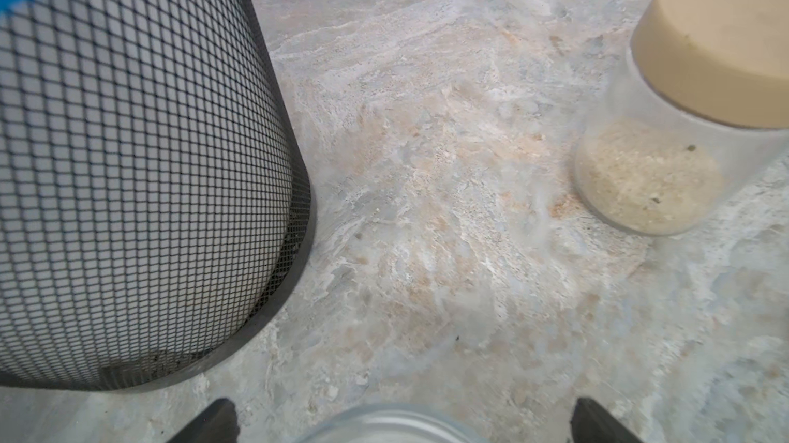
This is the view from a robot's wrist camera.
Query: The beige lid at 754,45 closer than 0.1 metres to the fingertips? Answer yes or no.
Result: No
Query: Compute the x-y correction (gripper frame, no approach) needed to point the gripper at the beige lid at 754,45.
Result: Right by 0.140 metres, then up by 0.084 metres
